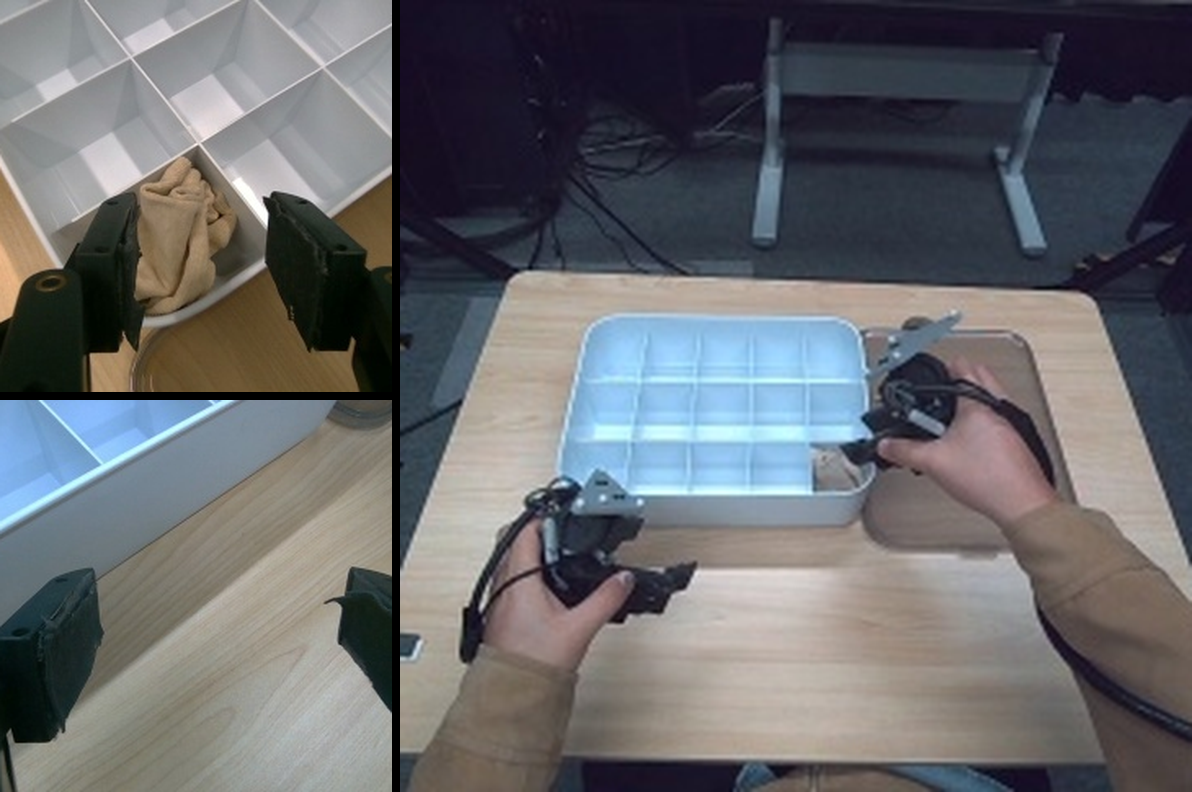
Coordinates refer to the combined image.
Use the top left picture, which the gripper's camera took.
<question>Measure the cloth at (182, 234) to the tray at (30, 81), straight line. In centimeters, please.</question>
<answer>The distance is about 16.5 cm.</answer>
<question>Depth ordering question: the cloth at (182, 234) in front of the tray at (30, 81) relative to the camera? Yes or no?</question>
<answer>yes</answer>
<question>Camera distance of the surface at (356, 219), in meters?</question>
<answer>The depth is 0.220 m.</answer>
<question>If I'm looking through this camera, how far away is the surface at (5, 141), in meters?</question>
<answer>0.169 m, roughly.</answer>
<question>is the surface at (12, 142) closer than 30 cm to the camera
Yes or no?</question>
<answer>yes</answer>
